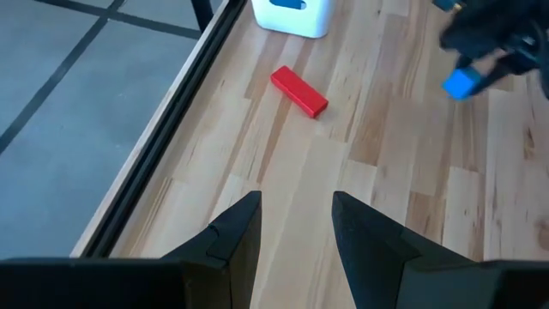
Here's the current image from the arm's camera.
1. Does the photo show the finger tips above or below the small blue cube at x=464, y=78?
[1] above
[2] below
[2] below
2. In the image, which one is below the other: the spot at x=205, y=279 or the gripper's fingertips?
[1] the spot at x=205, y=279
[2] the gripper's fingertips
[1] the spot at x=205, y=279
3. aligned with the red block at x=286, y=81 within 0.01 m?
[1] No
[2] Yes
[1] No
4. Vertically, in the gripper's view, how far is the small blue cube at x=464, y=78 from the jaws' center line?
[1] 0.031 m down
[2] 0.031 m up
[2] 0.031 m up
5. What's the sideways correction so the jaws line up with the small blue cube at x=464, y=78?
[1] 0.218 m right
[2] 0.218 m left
[1] 0.218 m right
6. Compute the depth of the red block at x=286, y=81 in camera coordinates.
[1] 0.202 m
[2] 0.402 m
[2] 0.402 m
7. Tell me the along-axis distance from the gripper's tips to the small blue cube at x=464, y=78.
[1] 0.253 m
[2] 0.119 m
[1] 0.253 m
